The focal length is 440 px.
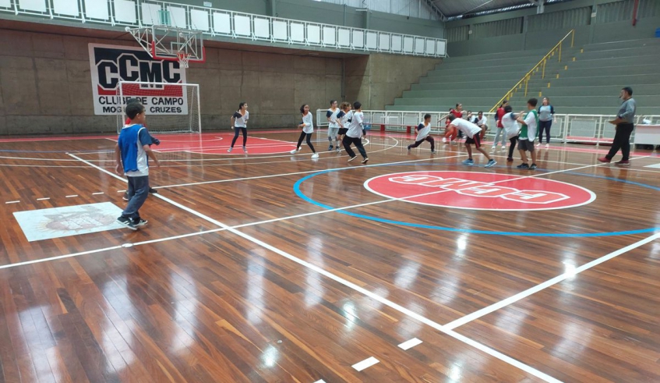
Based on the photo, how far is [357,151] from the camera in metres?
14.9

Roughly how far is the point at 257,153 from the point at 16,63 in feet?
43.5

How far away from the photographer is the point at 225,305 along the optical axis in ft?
11.6

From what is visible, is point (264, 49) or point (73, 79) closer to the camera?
point (73, 79)

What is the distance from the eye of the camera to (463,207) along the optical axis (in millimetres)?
6855

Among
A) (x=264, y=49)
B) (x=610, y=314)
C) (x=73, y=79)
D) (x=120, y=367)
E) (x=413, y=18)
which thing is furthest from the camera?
(x=413, y=18)

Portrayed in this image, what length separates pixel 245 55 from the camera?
82.6 ft

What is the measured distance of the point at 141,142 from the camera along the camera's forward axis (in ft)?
18.0

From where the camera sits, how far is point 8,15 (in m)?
16.4

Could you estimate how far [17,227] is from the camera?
18.5 feet

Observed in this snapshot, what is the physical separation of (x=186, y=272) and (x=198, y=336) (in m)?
1.26

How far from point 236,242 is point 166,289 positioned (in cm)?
137

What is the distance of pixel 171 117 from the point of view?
76.9 feet

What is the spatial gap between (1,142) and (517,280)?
18591 millimetres

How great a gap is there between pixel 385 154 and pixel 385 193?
20.1 feet

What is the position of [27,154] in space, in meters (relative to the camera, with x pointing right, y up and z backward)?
(-8.89, 1.10, -12.88)

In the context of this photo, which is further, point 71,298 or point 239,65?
point 239,65

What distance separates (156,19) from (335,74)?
40.4ft

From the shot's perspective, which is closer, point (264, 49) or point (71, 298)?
point (71, 298)

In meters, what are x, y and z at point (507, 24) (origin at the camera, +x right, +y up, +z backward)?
(12.02, 11.28, -29.62)

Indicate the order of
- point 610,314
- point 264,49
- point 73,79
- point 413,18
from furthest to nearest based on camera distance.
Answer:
point 413,18, point 264,49, point 73,79, point 610,314

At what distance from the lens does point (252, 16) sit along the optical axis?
886 inches

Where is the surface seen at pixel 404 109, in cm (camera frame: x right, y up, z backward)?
(456, 504, -2698)
